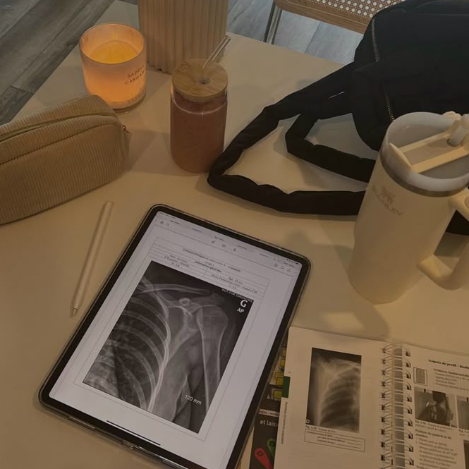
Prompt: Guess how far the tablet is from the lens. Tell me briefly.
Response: Depth: 901 mm.

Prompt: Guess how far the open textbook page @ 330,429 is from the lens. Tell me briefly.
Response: Depth: 859 mm.

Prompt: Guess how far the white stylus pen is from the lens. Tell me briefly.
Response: Depth: 966 mm.

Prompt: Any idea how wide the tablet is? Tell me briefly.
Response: 208 mm, roughly.

